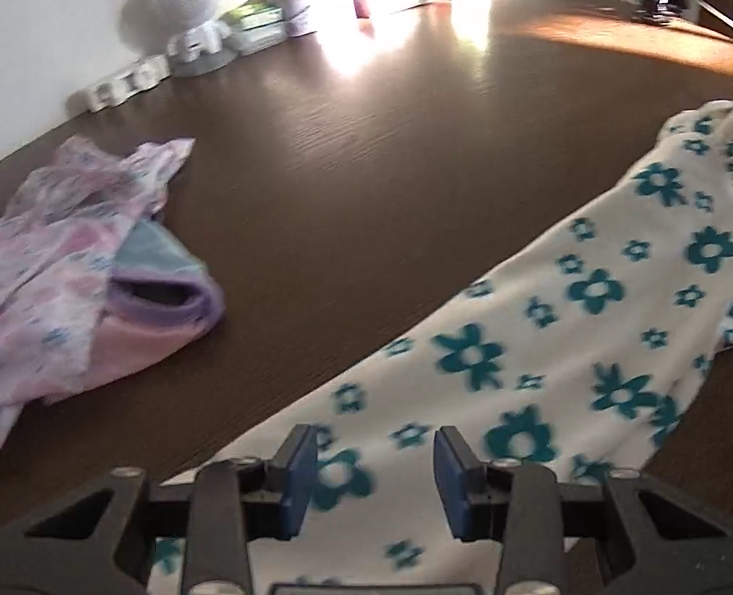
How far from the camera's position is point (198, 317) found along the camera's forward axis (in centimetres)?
27.2

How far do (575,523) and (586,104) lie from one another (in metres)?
0.413

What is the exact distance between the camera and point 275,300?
29.2 cm

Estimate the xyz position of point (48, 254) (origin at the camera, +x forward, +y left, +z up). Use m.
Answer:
(0.281, 0.190, 0.027)

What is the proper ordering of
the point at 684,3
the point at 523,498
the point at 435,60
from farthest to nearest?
the point at 684,3
the point at 435,60
the point at 523,498

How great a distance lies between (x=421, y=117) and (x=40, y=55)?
1.482 feet

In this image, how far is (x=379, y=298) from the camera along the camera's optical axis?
0.283m

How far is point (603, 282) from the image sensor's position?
9.42 inches

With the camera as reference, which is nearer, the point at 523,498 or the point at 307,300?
the point at 523,498

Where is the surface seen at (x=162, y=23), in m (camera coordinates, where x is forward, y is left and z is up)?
(0.539, 0.239, 0.322)

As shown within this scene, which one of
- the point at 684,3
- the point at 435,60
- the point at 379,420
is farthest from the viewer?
the point at 684,3

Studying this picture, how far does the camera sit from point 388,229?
1.057 feet

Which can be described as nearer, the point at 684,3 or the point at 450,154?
the point at 450,154

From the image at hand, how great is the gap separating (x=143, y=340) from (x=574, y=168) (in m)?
0.294

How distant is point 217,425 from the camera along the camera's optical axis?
240 millimetres

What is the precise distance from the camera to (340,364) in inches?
10.09

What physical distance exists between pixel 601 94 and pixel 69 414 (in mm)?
472

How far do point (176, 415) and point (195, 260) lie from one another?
11.4 cm

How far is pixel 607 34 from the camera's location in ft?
1.759

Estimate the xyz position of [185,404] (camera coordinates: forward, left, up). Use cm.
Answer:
(25.0, 8.9, -5.2)

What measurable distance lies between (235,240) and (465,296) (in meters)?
0.159

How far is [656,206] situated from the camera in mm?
256

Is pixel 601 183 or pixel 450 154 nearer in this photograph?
pixel 601 183
